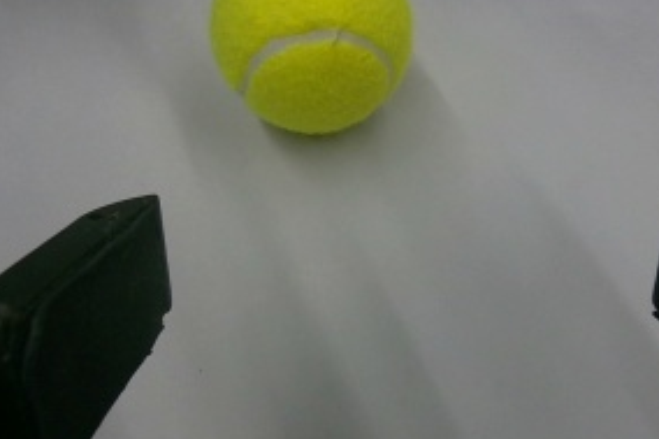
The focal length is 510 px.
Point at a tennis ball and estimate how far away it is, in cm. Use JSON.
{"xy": [312, 24], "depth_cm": 14.2}
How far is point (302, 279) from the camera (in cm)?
16.3
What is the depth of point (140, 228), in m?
0.08
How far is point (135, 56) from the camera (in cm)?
20.5
